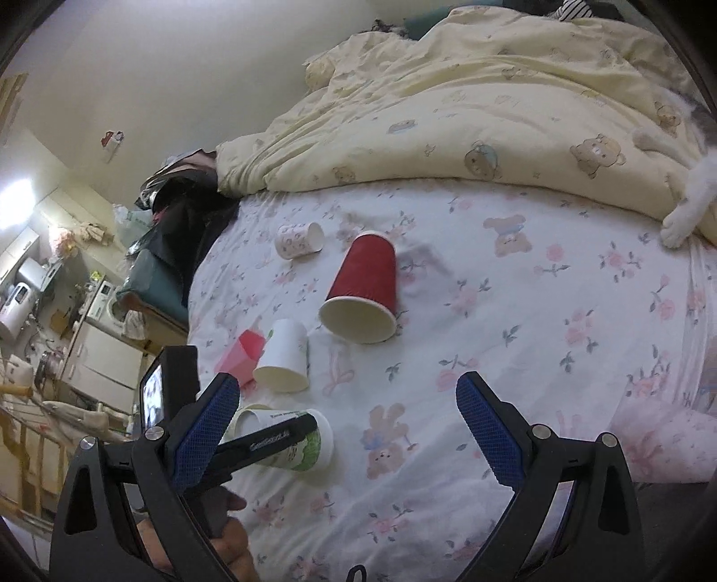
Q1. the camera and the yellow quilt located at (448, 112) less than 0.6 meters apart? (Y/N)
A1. Y

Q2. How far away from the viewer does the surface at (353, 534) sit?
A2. 0.193 meters

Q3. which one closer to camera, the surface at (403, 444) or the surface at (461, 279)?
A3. the surface at (403, 444)

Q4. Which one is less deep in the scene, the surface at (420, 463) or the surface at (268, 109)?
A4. the surface at (420, 463)

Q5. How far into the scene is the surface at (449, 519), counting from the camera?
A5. 0.161 meters

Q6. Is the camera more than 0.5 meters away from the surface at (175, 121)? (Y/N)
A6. Y

